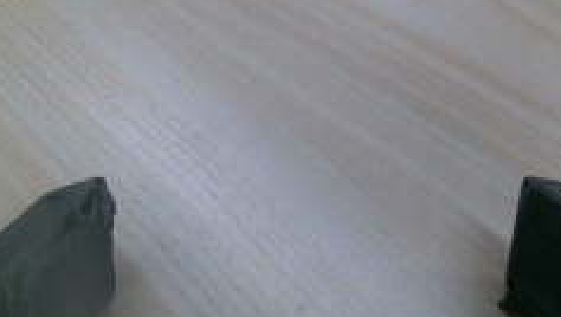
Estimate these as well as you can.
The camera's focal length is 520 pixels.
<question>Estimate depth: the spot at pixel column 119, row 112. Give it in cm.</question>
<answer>It's about 12.5 cm away.</answer>
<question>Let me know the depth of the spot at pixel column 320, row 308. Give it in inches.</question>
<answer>Around 4.0 in.</answer>
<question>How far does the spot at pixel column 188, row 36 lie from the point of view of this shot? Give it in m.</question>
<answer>Approximately 0.138 m.</answer>
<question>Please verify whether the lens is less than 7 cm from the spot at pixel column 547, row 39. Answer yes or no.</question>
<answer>No</answer>
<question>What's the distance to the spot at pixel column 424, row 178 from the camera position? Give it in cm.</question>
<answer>Roughly 11.8 cm.</answer>
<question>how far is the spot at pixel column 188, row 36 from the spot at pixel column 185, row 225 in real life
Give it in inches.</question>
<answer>2.2 in or so.</answer>
